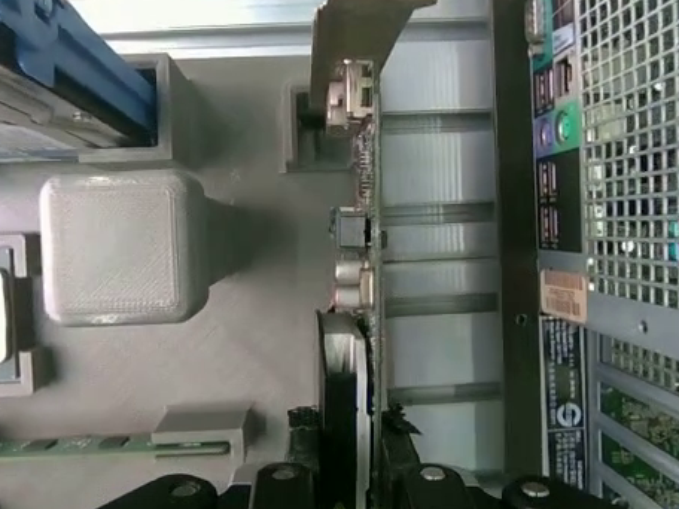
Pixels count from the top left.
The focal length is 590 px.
Question: Camera-to-point x=46, y=244 range? In millimeters, please. Leave out the unit.
Answer: 108

Question: If you measured straight from point x=288, y=194 to point x=46, y=244 with a ruler, what would you get? In millimeters, please. Leave out the unit.
Answer: 147

Question: Where along the depth axis is point x=487, y=255, counting from the camera? In millimeters, please. Leave out the unit.
Answer: 261

Question: How much distance separates the camera from point x=188, y=450? In millimeters, please. Leave out the unit.
Answer: 225

Question: Answer this for the image: point x=661, y=124 closer to the camera than point x=228, y=331?
Answer: Yes.

Question: depth from camera for point x=288, y=194
In millimeters, please. Leave out the unit.
Answer: 249

